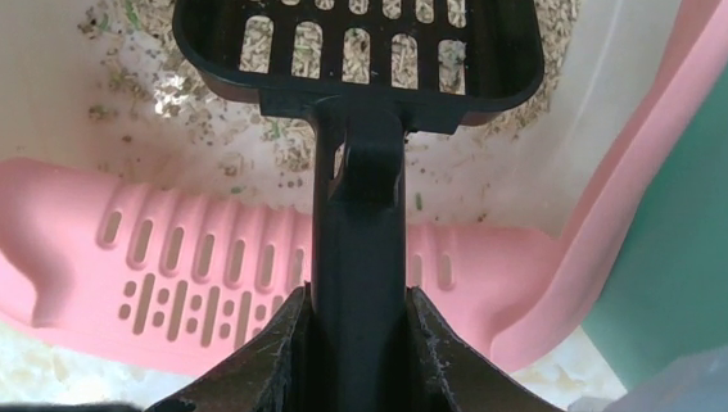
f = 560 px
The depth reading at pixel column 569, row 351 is 0.34m.
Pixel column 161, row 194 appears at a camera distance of 0.22m.
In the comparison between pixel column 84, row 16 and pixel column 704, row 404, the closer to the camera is pixel column 704, row 404.
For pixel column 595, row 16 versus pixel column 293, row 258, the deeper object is pixel column 595, row 16.
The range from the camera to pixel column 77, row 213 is 0.21m.
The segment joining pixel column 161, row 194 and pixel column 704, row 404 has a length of 0.19m.
